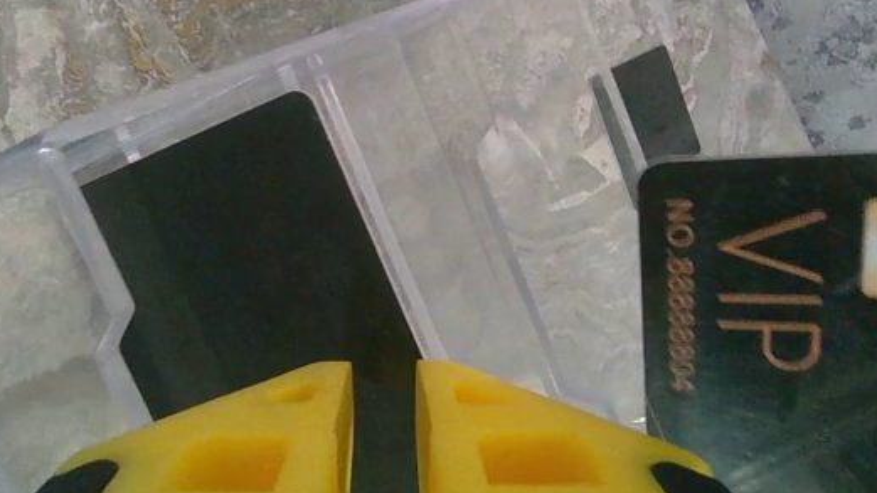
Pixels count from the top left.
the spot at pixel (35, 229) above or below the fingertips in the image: above
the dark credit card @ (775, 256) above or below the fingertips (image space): above
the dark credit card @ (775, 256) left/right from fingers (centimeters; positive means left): -4
